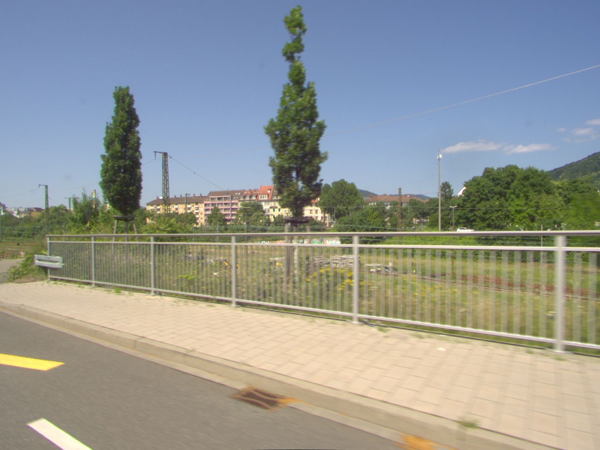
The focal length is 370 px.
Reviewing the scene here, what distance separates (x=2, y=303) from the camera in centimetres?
747

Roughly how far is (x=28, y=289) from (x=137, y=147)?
5.48m

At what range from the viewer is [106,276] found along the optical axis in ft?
30.5

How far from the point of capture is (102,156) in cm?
1194

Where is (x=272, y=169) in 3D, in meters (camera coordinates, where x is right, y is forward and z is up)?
(-0.62, 8.30, 1.19)

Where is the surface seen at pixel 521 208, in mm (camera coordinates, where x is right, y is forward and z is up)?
(44267, 74557, 3149)

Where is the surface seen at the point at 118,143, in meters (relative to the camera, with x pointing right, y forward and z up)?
(-5.93, 11.97, 2.55)

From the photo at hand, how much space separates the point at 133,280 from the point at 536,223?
81.7 metres

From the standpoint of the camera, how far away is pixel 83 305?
22.8 feet

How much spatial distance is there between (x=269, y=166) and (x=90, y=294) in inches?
191

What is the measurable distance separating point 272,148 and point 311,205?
154 cm

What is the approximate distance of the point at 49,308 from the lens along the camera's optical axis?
6.67 m

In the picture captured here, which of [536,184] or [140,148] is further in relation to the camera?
[536,184]

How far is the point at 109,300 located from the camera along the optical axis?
736 centimetres

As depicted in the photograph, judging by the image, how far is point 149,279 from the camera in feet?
30.5

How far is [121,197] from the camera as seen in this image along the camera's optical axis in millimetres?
12116

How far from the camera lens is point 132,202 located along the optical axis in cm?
1270

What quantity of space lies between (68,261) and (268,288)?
7104 millimetres

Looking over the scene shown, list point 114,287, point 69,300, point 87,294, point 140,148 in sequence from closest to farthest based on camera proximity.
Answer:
point 69,300
point 87,294
point 114,287
point 140,148

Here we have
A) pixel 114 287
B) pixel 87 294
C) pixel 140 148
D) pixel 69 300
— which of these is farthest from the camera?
pixel 140 148

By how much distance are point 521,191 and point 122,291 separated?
86.2 m

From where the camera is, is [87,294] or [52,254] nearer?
[87,294]

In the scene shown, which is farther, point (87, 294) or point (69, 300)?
point (87, 294)
